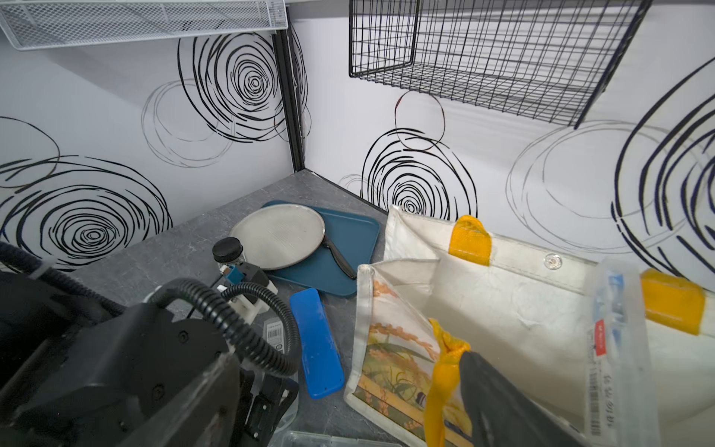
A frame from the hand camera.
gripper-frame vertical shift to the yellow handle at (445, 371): down: 7 cm
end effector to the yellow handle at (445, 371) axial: 5 cm
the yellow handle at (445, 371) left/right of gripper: right
